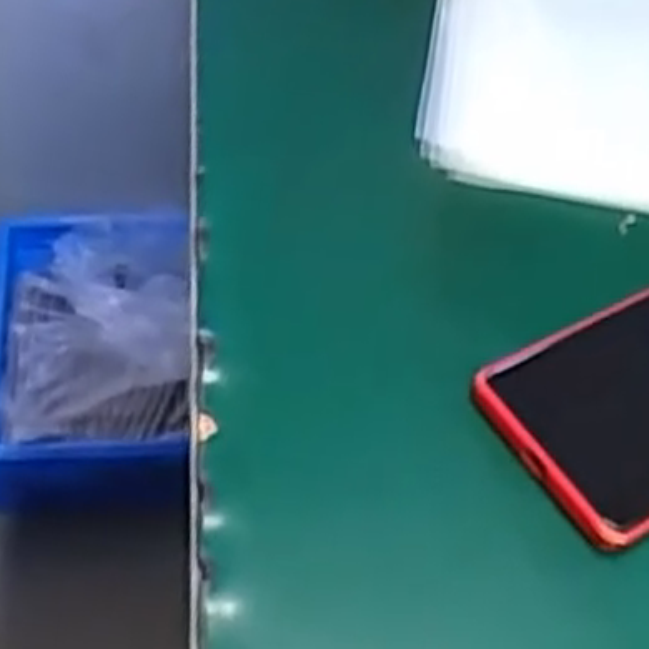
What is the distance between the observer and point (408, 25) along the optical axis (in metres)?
0.713

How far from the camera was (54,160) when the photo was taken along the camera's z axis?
74.60 inches

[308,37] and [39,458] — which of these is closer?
[308,37]

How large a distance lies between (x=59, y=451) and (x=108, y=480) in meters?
0.065

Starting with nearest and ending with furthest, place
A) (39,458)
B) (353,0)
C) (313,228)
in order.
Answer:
(353,0)
(313,228)
(39,458)

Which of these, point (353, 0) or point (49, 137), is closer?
point (353, 0)

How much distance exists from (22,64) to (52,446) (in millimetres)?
924

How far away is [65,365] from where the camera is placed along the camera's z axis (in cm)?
120.5

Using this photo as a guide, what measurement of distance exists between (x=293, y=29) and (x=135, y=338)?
515 mm

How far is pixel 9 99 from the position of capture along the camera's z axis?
1907 millimetres

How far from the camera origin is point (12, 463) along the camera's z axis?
112.9 centimetres

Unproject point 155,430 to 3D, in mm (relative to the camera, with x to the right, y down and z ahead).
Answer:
(-161, 100, 1189)

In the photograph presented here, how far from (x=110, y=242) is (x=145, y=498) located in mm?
255

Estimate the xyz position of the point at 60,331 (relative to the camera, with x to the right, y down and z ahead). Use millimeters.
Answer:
(-256, 7, 1203)

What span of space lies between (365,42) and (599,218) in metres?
0.274

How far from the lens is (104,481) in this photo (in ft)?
3.869

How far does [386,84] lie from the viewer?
750mm

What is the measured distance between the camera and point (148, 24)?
1720mm

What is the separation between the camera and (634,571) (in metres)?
0.405

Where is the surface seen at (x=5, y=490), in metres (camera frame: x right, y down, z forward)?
(-0.302, 0.156, 1.185)

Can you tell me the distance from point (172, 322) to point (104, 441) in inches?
5.14

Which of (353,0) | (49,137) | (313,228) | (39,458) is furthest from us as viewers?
(49,137)

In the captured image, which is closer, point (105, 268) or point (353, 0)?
point (353, 0)
